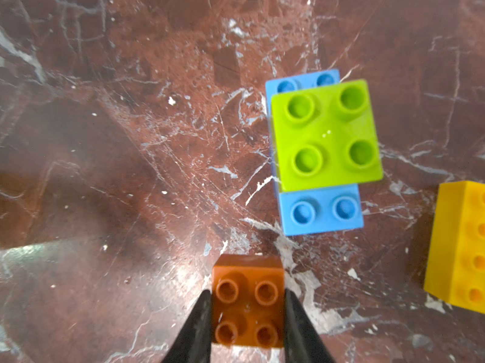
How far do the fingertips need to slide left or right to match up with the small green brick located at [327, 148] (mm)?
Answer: Right 25 mm.
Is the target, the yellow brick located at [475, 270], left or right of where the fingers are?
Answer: Right.
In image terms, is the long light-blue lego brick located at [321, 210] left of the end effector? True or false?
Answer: False.
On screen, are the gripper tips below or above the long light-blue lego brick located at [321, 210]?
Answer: Below.
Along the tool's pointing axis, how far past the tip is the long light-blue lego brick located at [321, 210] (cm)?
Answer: About 0.7 cm.
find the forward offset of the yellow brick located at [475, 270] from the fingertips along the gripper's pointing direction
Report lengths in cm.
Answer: About 1.4 cm.
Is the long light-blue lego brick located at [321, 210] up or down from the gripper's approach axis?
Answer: Up.
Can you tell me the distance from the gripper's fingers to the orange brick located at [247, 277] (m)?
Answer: About 0.013 m.
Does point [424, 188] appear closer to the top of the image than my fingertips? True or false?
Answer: True.
